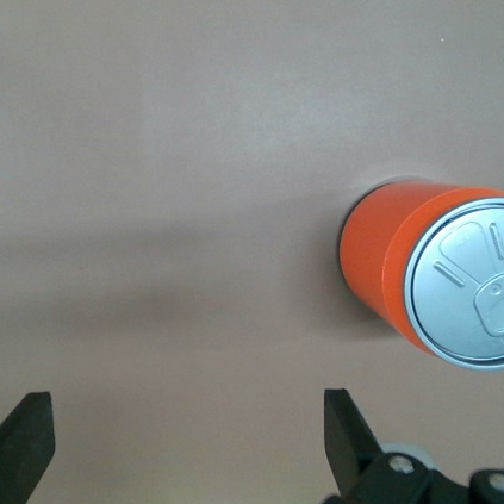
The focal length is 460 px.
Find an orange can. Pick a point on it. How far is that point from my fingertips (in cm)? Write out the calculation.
Where the fingertips would meet: at (189, 397), depth ≈ 16.4 cm
Orange can: at (470, 268), depth ≈ 43.7 cm
Forward = object depth − fingertip depth = 43.7 − 16.4 = 27.3 cm
Right of the fingertips ≈ 24.9 cm
Down from the fingertips ≈ -2.2 cm
Straight-line distance = √(forward² + right² + down²) = √(27.3² + 24.9² + (-2.2)²) = 37.0 cm
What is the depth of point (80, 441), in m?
0.675
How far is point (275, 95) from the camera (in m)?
0.601
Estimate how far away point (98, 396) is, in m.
0.664
